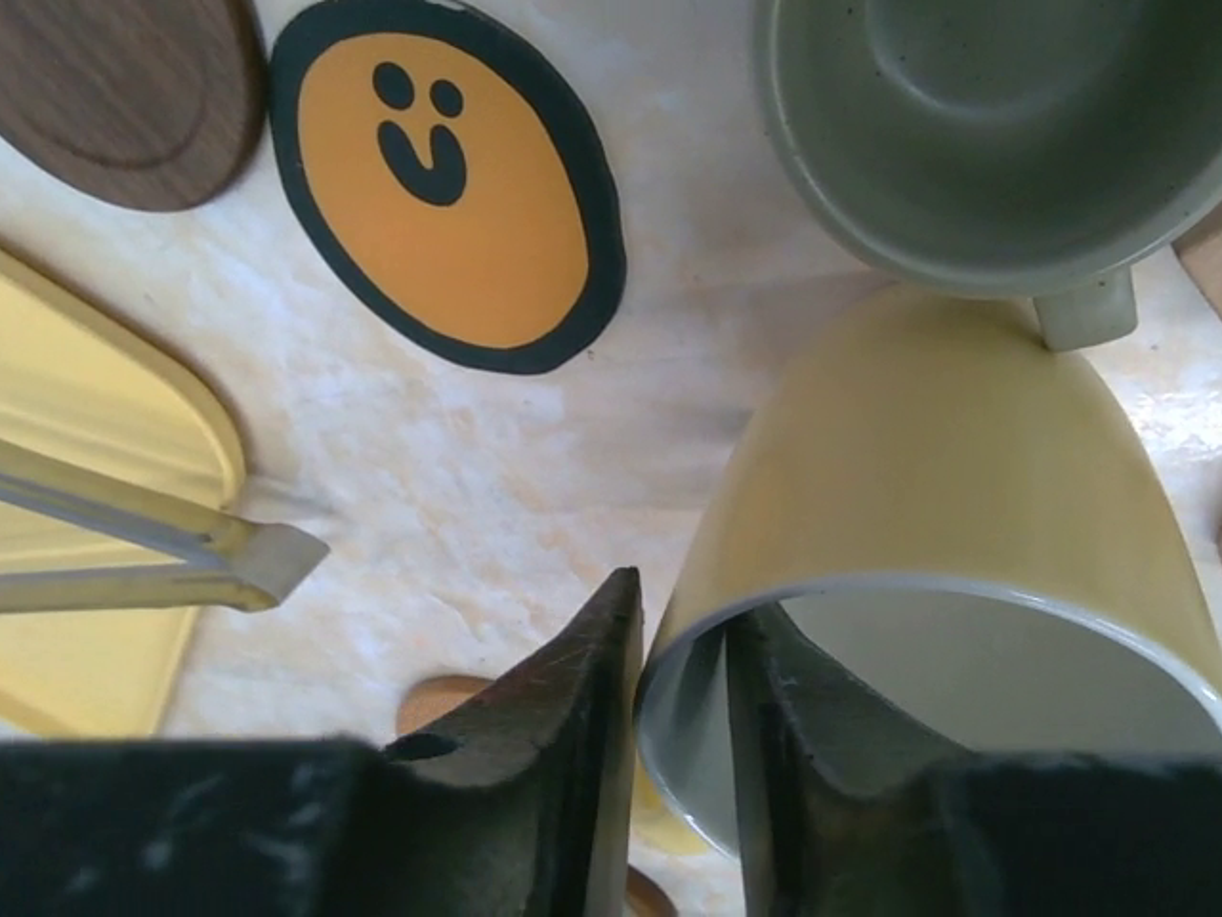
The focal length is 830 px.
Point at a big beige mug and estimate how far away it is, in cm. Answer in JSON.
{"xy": [940, 507], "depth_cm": 10.1}
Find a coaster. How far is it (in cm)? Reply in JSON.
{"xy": [451, 190], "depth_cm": 18.7}
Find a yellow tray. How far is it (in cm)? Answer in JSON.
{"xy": [23, 367], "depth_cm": 26.0}
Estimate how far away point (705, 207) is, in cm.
17.7
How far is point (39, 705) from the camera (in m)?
0.415
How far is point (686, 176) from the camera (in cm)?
17.4
